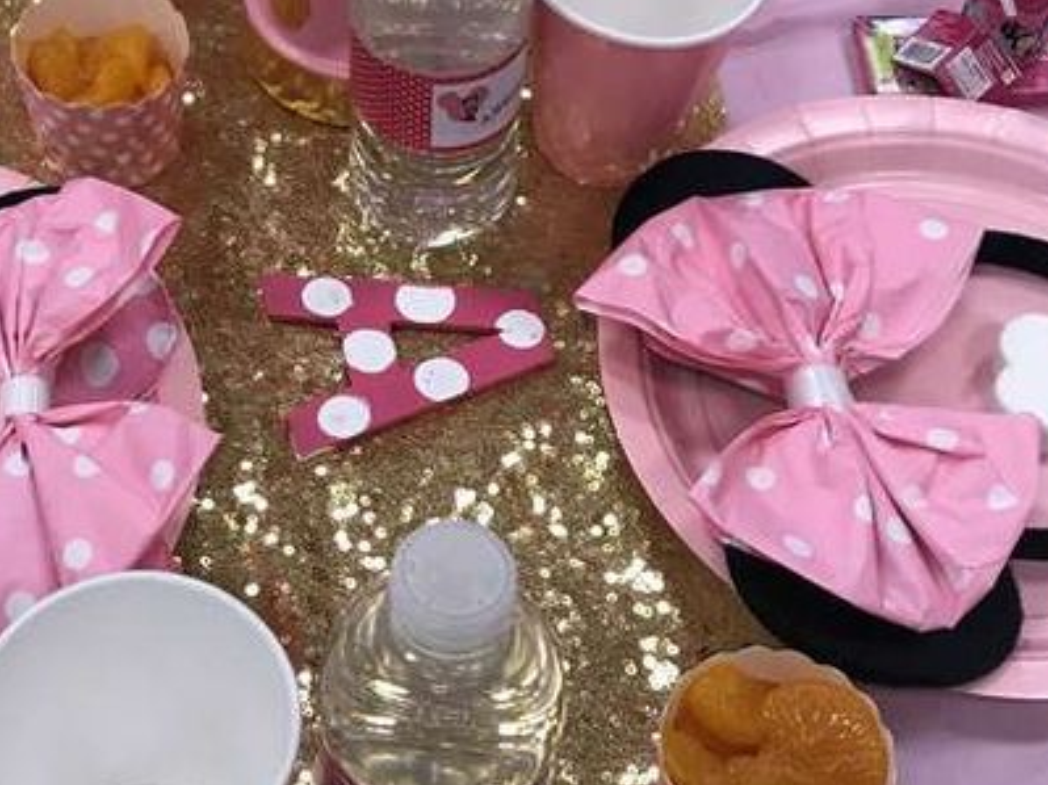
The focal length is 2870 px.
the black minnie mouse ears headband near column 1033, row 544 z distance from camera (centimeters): 84
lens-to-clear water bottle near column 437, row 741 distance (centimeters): 76
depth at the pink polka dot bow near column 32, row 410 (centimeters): 83
